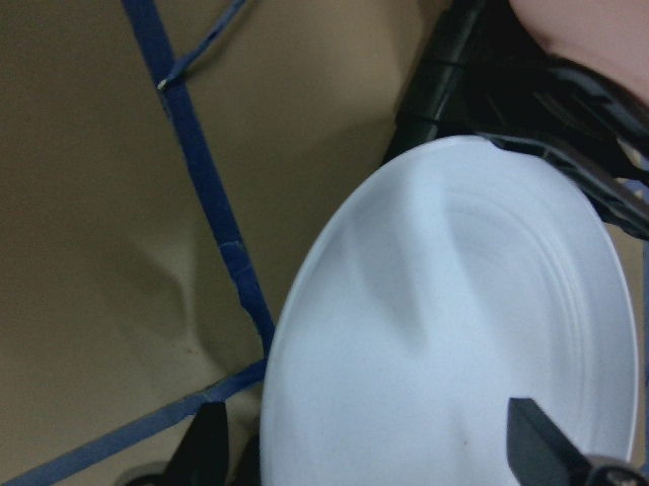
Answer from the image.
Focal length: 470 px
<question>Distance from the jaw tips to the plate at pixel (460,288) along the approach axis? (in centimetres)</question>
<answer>4.7 cm</answer>
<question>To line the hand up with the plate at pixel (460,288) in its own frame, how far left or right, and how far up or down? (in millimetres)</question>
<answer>right: 45 mm, then up: 34 mm</answer>
